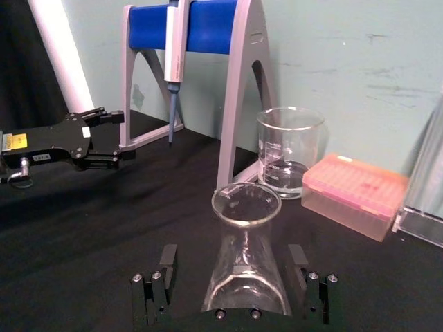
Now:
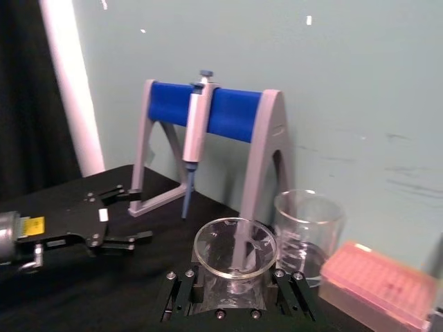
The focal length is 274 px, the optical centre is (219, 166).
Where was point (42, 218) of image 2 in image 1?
[25, 134]
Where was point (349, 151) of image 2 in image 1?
[331, 61]
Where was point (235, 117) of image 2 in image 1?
[213, 30]
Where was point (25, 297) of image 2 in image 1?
[24, 219]
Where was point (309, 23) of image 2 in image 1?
out of view
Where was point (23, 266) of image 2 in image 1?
[11, 176]
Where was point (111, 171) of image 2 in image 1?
hidden
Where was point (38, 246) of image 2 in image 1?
[23, 159]
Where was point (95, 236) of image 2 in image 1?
[79, 149]
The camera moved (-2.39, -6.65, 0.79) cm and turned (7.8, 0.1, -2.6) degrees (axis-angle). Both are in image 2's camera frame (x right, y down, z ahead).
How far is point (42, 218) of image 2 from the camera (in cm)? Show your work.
Match in image 1: (25, 134)
Lens distortion: small
Corrected for the turn = (25, 134) rotated by (-7.8, -0.1, 2.6) degrees = (27, 163)
Parallax in y = 163 − 218 = -55 px
Pixels from centre = 163 − 166 = -3 px
Depth = (focal length × move down − pixels from centre × move ahead) / parallax = (274 × (-6.65) − (-3) × 0.79) / (-55) = (-1822.1 − (-2.37)) / (-55) = -1819.73 / (-55) = 33.1 cm
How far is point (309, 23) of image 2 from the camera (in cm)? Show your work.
Match in image 1: out of view, so can't triangulate
Depth ≈ 37.6 cm
